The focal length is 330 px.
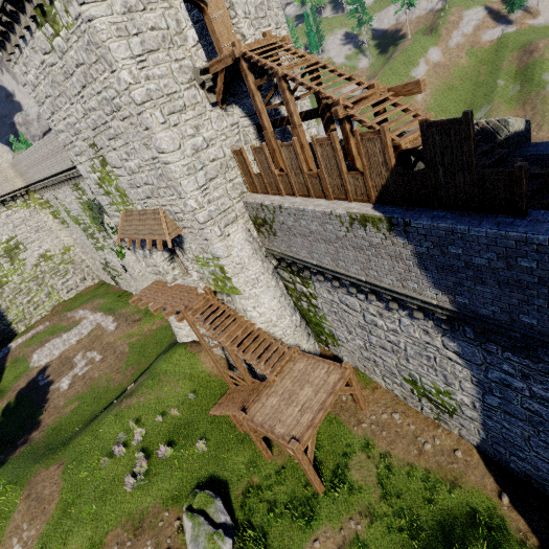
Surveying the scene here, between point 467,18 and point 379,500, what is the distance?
81.2 m

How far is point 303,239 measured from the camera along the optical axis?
43.3ft

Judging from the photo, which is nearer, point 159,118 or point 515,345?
point 515,345

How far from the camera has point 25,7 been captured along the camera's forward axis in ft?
43.2

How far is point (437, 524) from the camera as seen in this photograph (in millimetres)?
11308

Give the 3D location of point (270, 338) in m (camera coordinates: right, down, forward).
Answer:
(-0.15, 3.11, 16.56)

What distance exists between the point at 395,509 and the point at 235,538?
644cm

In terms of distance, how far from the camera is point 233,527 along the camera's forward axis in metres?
14.0

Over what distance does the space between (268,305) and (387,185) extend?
934cm

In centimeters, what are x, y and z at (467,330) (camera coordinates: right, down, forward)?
(562, 163, 934)

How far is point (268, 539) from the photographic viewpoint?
13.3m

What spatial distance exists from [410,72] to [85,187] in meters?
59.9

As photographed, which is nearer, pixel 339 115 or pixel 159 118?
pixel 339 115

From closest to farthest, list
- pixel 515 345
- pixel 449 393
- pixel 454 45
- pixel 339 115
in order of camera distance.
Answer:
pixel 515 345
pixel 339 115
pixel 449 393
pixel 454 45

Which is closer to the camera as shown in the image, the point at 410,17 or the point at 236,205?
the point at 236,205

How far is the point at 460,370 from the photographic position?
1062 centimetres

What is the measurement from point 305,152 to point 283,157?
33.5 inches

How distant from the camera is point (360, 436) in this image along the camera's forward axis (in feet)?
48.4

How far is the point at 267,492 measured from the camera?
47.9 feet

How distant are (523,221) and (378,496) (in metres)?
11.6

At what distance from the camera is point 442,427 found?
13.5 m

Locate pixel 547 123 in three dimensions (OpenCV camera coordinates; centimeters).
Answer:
(3819, -2107, 4359)

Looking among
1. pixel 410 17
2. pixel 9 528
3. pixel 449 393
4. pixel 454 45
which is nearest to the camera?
pixel 449 393
